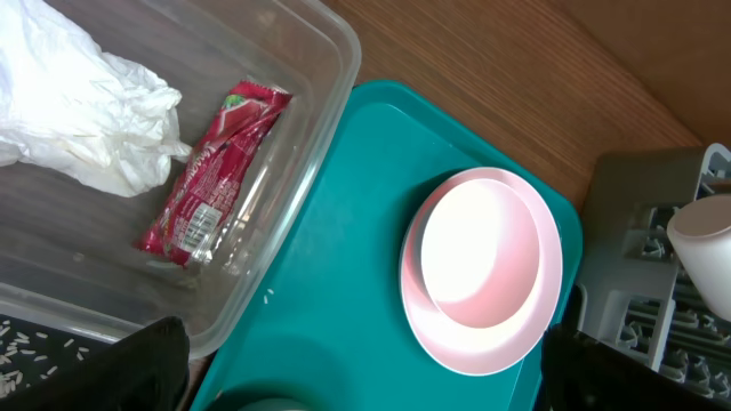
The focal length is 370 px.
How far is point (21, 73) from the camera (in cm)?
18.6
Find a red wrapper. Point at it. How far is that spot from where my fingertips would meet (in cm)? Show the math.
Where the fingertips would meet: pixel (363, 338), depth: about 9.5 cm
Red wrapper: pixel (203, 194), depth: about 24.3 cm
Ahead = object depth - fingertip depth = 24.3 - 9.5 = 14.8 cm
Right of the fingertips: about -10.6 cm
Down from the fingertips: about -4.2 cm
Straight-line distance = sqrt(ahead^2 + right^2 + down^2) = sqrt(14.8^2 + (-10.6)^2 + (-4.2)^2) = 18.7 cm
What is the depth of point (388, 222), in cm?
31.9
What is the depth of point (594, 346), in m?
0.077
